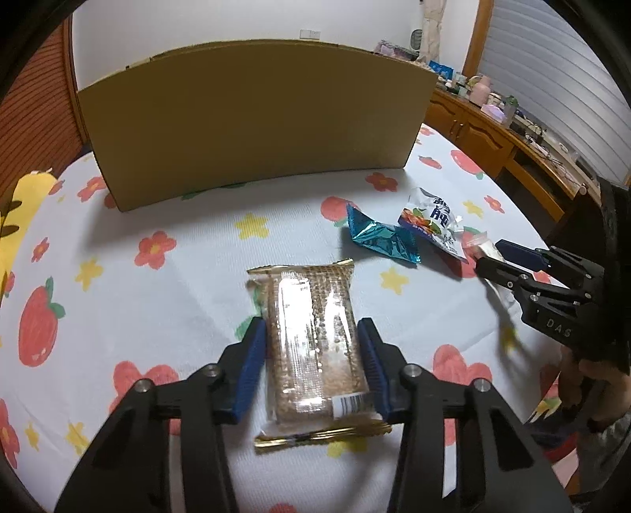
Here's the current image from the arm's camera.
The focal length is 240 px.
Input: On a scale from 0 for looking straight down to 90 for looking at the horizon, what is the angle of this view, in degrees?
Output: 38
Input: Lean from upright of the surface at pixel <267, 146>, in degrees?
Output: 4
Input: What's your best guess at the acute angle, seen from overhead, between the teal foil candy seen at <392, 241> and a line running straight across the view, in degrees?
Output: 5
